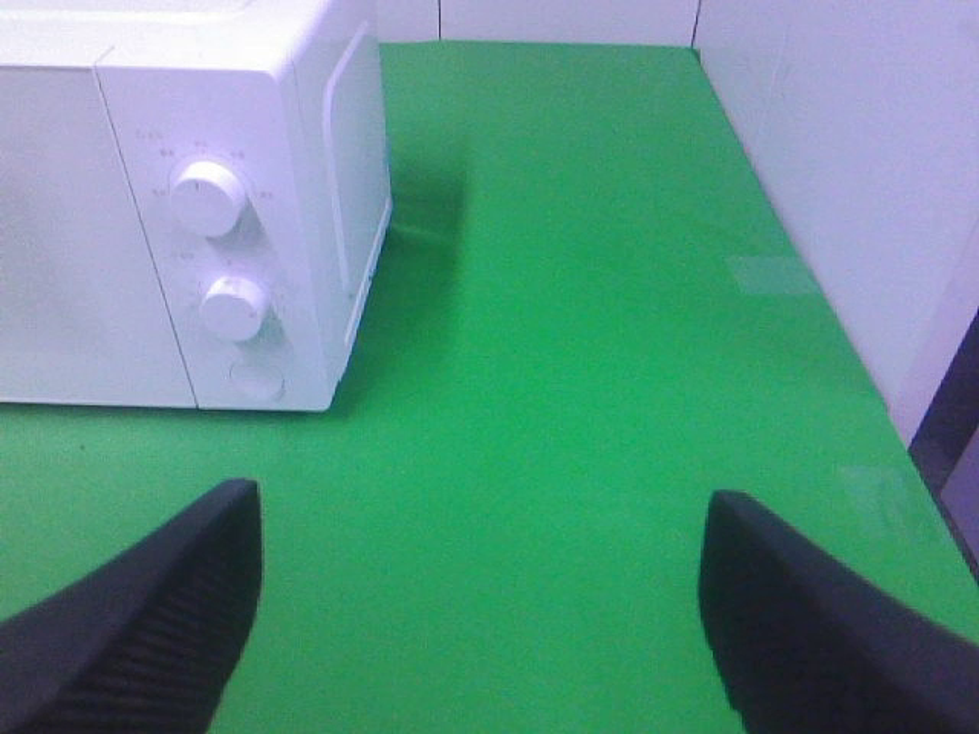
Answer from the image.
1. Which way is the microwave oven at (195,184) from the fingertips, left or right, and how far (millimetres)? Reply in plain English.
To be in line with the microwave oven at (195,184), the fingertips should slide 148 millimetres to the left.
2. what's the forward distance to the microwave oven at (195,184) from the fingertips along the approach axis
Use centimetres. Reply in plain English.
Ignoring sideways offset, the microwave oven at (195,184) is ahead of the fingertips along the gripper's axis by 30.7 centimetres.
